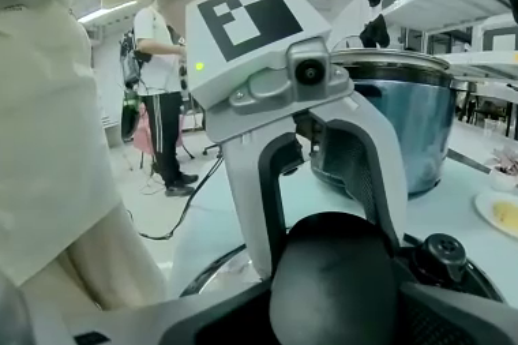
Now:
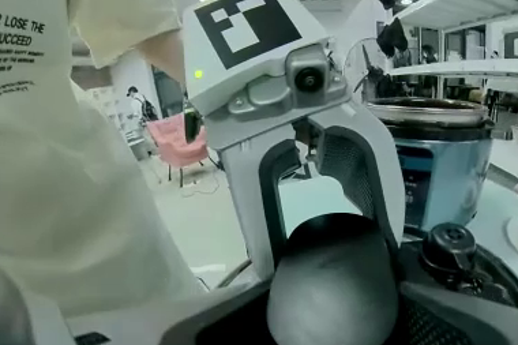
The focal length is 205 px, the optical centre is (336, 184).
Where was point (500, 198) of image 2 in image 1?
[468, 177]
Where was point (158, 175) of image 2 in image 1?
[130, 162]
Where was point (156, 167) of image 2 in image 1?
[129, 154]
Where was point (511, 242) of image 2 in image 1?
[481, 213]
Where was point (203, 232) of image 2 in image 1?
[169, 220]
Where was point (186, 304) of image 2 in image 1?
on the gripper
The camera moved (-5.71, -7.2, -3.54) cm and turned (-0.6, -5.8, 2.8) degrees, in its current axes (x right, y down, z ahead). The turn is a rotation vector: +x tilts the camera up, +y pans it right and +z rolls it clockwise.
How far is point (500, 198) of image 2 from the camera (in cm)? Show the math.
In image 1: (468, 177)
Lens distortion: too large to triangulate
Depth by eye ≈ 43.2 cm
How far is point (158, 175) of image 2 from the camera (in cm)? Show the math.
In image 1: (130, 162)
Lens distortion: too large to triangulate
Depth by eye ≈ 258.6 cm
